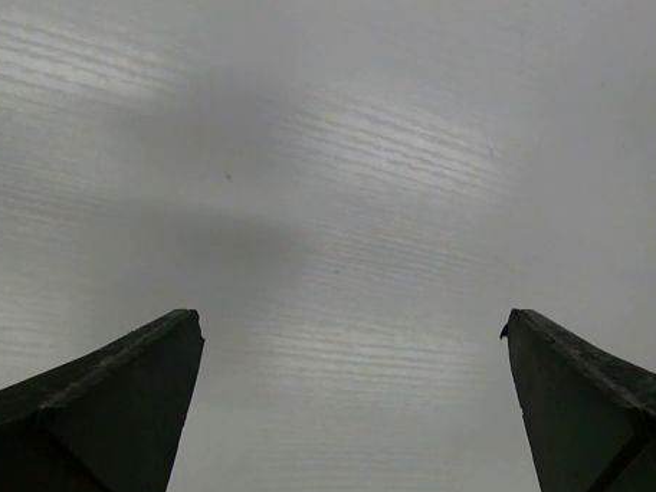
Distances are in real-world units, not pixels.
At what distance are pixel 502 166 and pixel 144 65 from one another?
0.159 meters

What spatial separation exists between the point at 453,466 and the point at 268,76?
213mm

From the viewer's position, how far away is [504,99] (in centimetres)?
25.3

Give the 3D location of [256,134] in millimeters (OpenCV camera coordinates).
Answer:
(-28, -45, 230)

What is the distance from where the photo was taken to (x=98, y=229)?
0.223m

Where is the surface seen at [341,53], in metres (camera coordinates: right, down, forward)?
(0.006, -0.078, 0.231)

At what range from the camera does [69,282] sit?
225mm

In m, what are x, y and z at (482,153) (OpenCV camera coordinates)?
(0.071, -0.043, 0.255)

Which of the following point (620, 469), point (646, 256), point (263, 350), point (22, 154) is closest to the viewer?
point (620, 469)

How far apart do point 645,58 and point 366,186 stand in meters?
0.156

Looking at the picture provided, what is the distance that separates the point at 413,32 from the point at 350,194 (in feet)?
0.240

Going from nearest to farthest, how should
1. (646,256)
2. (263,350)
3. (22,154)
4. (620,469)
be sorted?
(620,469) → (22,154) → (263,350) → (646,256)

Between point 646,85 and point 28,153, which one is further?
point 646,85

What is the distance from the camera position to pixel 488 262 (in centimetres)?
26.8

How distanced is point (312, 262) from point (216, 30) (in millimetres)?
99

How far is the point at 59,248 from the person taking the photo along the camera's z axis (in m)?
0.221

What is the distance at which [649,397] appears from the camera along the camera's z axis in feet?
0.267

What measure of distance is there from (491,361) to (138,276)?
0.566 ft

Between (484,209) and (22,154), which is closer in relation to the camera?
(22,154)

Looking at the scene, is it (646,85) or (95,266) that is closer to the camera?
(95,266)

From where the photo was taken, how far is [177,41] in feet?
0.709

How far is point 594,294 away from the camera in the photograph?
0.288 meters

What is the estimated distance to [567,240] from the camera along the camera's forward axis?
0.908 ft
